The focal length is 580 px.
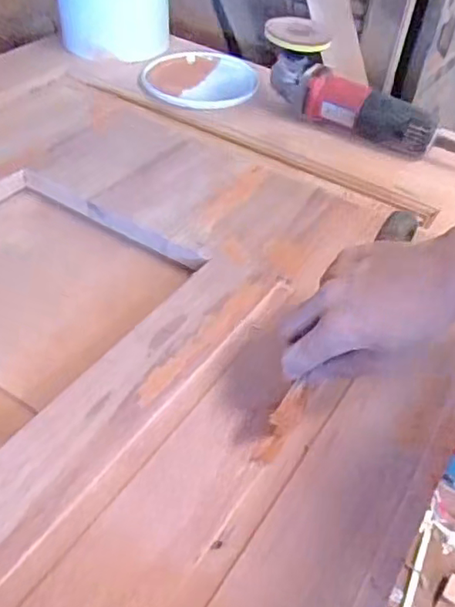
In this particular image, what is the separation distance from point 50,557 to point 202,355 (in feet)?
0.608

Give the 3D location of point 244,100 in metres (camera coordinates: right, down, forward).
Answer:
(0.026, -0.301, 0.849)

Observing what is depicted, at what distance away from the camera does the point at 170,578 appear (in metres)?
0.358

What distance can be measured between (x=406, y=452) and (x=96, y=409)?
0.774 ft

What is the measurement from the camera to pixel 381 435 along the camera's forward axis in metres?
0.438

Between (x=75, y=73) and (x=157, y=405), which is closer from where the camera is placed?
(x=157, y=405)

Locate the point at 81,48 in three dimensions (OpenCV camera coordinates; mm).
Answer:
(-243, -424, 959)

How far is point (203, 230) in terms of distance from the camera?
0.592m

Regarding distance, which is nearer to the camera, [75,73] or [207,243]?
[207,243]

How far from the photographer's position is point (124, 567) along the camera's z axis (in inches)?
14.24

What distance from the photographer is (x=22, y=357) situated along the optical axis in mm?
517

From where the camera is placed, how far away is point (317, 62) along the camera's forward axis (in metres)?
0.792

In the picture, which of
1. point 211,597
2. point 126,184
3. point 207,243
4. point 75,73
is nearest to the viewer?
point 211,597

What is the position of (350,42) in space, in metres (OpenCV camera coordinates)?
(0.282, -0.598, 1.305)

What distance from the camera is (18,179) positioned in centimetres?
66.5

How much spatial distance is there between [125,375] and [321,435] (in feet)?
0.528

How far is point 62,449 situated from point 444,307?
0.280 m

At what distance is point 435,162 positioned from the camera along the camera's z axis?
76.7 cm

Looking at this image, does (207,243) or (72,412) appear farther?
(207,243)

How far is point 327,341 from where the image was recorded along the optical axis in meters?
0.375

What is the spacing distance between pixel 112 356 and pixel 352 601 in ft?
0.832

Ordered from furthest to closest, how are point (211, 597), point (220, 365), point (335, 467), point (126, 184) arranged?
point (126, 184) > point (220, 365) > point (335, 467) > point (211, 597)

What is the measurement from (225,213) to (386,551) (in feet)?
1.188
